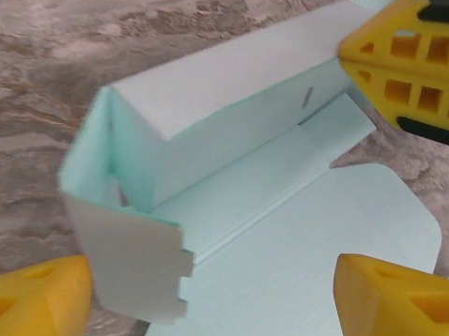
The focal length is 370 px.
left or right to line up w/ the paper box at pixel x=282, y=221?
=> right
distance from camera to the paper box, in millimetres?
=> 238 mm
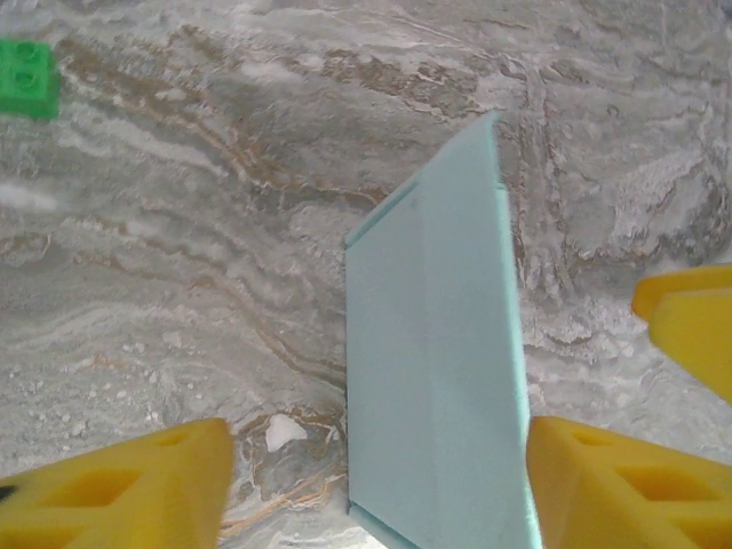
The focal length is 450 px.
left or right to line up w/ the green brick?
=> left
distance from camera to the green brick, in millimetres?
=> 221 mm
